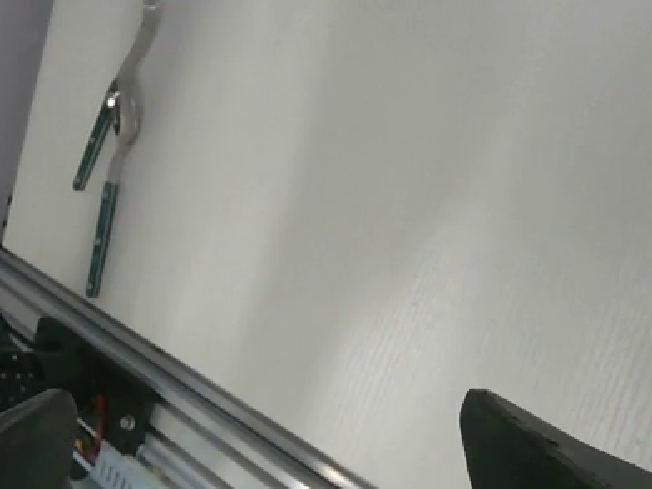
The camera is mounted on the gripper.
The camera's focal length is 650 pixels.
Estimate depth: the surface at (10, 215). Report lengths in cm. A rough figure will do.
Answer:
74
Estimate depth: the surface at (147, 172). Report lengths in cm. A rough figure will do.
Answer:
60
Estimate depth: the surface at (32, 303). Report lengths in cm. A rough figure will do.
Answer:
70
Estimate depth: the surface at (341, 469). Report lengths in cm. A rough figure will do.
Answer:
45
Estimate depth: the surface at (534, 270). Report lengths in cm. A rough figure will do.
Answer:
38
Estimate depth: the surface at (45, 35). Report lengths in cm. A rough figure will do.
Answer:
80
